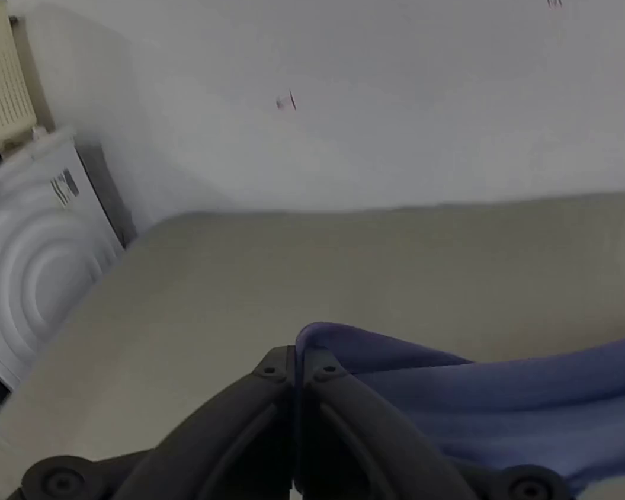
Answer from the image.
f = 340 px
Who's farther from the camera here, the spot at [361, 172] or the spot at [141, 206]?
the spot at [141, 206]

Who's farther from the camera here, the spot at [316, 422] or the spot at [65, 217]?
the spot at [65, 217]

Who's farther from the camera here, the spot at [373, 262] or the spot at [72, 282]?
the spot at [72, 282]

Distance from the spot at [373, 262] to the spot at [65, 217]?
770 mm

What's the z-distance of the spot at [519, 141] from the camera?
664 mm

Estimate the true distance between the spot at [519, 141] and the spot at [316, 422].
806 mm

